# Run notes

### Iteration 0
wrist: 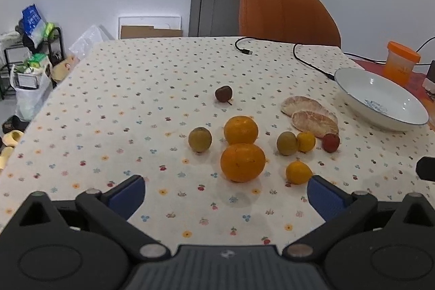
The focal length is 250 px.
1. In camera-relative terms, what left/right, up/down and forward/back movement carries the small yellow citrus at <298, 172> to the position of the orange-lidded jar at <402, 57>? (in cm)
right: 37.1 cm, up: 20.5 cm, forward: 26.8 cm
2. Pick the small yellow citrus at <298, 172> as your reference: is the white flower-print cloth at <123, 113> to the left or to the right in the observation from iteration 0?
left

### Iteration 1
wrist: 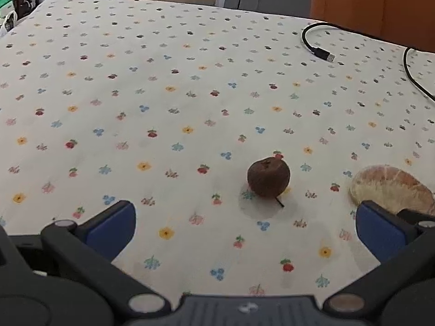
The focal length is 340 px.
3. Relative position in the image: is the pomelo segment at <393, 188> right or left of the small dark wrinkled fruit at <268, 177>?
right
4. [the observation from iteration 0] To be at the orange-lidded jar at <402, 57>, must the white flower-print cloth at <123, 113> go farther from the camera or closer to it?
farther
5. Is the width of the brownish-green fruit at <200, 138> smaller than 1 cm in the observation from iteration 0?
no
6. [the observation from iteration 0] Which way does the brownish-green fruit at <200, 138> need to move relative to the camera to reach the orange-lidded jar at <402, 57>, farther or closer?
farther
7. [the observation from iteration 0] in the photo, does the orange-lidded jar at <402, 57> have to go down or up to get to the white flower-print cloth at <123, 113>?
down
